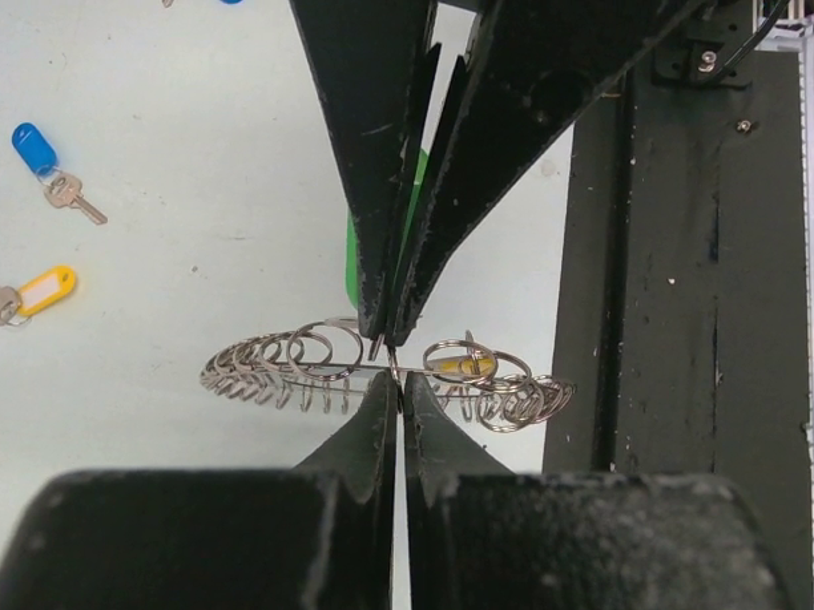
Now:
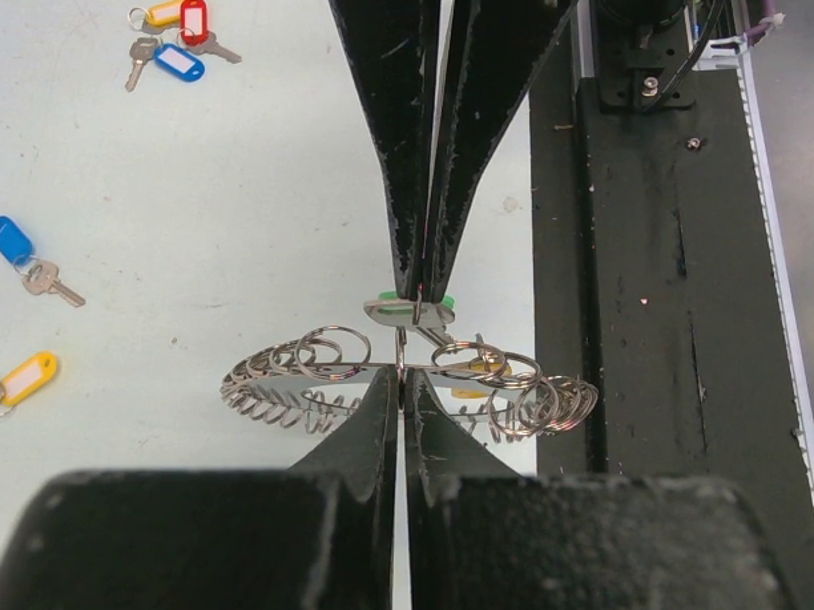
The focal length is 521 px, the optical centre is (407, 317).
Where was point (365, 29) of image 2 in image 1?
moved
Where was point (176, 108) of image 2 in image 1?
[214, 30]
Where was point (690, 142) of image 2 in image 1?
[740, 125]
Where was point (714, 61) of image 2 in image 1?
[777, 42]
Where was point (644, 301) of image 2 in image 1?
[672, 280]
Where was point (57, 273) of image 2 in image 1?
[80, 188]
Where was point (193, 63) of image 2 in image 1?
out of view
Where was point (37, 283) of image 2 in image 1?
[59, 196]
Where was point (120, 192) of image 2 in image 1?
[150, 111]
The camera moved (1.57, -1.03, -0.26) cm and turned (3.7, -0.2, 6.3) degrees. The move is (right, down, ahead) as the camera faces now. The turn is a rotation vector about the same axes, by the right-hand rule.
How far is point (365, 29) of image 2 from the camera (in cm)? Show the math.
Same point in image 1: it moved, so can't triangulate
Depth ~ 8.3 cm
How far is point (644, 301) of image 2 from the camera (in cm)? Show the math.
Same point in image 1: (672, 280)
Lens distortion: small
With the camera's turn undone = (672, 280) rotated by (-3.7, 0.2, -6.3) degrees = (669, 285)
Shift in x = 669 - 644 = 25 px
Pixels from centre = 669 - 407 = 262 px
Depth = (focal length * move right - pixels from centre * move ahead) / shift = (521 * 1.57 - 262 * (-0.26)) / 25 = (817.97 - (-68.12)) / 25 = 886.09 / 25 = 35.4 cm
